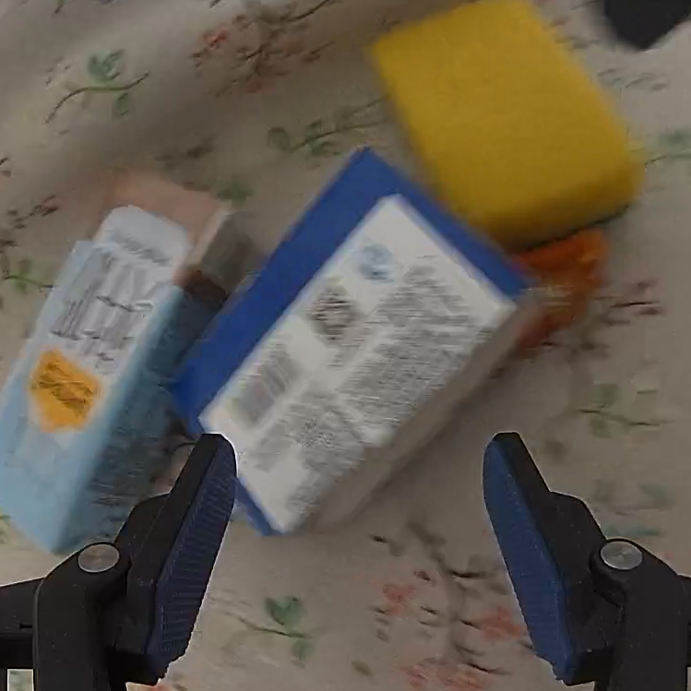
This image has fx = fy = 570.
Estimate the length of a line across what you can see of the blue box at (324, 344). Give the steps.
True span: about 6.1 cm
Opposite edges: (249, 280), (433, 436)
Span in the image = sqrt((433 - 249)^2 + (436 - 280)^2) = 241 px
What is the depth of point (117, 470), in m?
0.150
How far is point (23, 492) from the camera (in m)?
0.143
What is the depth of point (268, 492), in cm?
13.5
